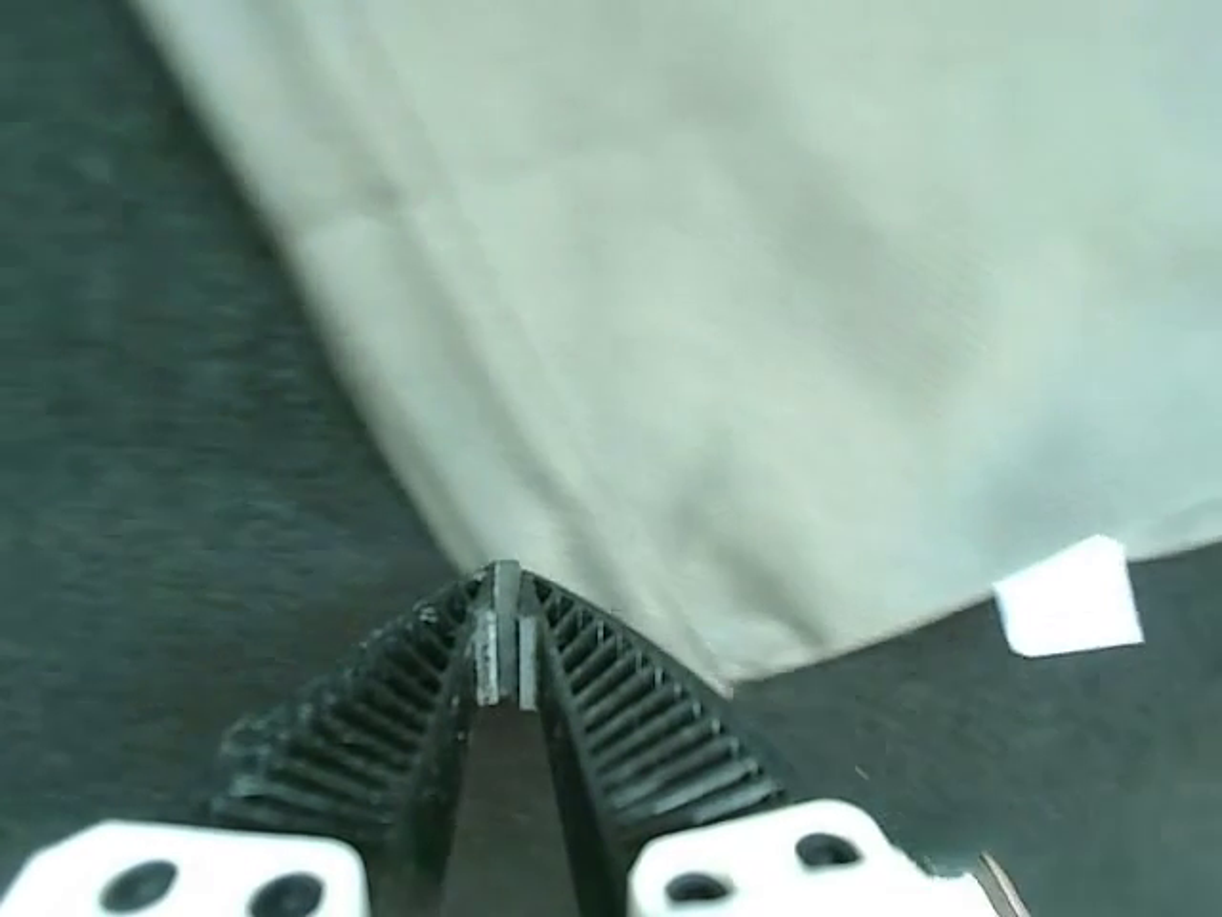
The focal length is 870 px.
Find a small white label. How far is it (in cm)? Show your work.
Pixel: (1070, 597)
Endpoints: (1001, 615), (1131, 586)
Apparent span = √((1131 − 1001)² + (615 − 586)²) = 133 px
Real span ≈ 2.4 cm
Distance from the camera = focal length × real span / apparent span = 870 × 2.4 / 133 = 15.7 cm
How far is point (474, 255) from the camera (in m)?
0.13
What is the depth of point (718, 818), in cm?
8.3
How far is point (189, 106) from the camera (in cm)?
11.6
